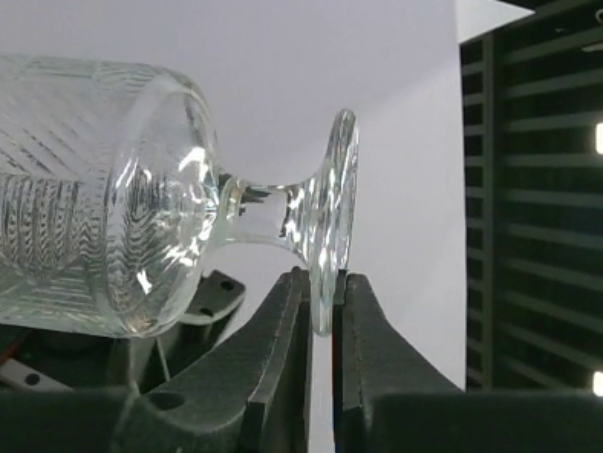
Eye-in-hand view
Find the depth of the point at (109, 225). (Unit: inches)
5.3 in.

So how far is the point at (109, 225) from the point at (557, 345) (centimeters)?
240.3 cm.

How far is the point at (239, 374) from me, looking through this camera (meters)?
0.084 m.

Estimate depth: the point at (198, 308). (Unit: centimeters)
29.0 cm.

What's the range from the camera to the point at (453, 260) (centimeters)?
90.6 cm.

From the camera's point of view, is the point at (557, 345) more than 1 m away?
Yes.

